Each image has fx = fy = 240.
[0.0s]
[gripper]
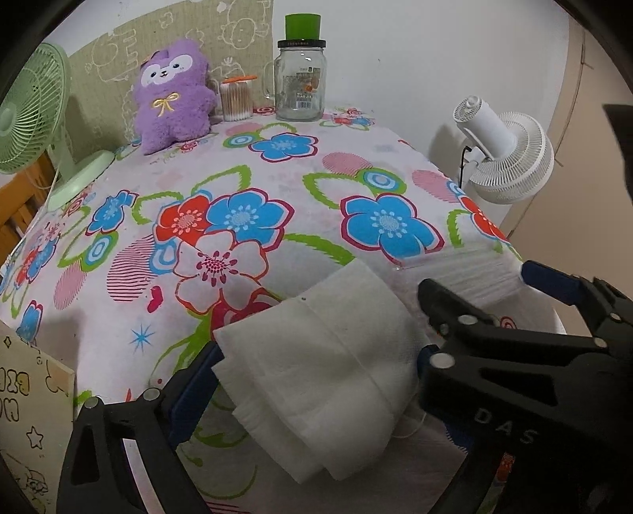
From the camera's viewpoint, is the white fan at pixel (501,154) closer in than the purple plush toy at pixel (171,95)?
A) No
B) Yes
A) No
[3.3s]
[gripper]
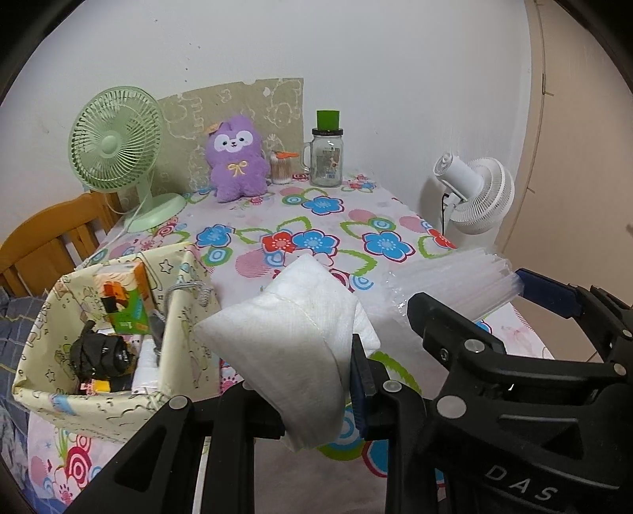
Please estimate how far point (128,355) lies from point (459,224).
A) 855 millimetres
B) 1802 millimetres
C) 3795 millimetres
A) 855 millimetres
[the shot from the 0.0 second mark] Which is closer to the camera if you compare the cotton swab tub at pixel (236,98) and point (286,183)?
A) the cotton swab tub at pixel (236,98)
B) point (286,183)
B) point (286,183)
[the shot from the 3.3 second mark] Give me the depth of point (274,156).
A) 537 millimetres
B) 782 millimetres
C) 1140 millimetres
A) 537 millimetres
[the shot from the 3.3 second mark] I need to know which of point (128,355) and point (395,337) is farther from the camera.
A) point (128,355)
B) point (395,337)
B) point (395,337)
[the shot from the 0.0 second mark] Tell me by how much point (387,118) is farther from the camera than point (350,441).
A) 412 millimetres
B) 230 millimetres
A) 412 millimetres
